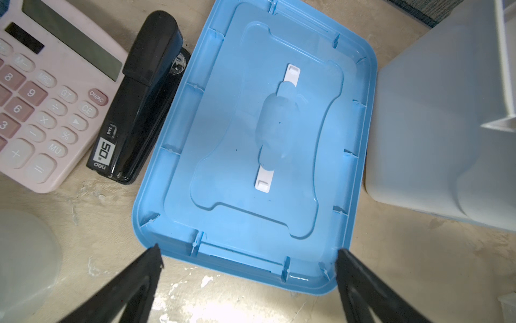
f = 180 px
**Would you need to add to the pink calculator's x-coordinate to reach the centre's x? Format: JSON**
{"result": "yes"}

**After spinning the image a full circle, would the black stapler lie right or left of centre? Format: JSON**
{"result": "left"}

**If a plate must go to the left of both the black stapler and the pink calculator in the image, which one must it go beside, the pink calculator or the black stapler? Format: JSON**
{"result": "the pink calculator"}

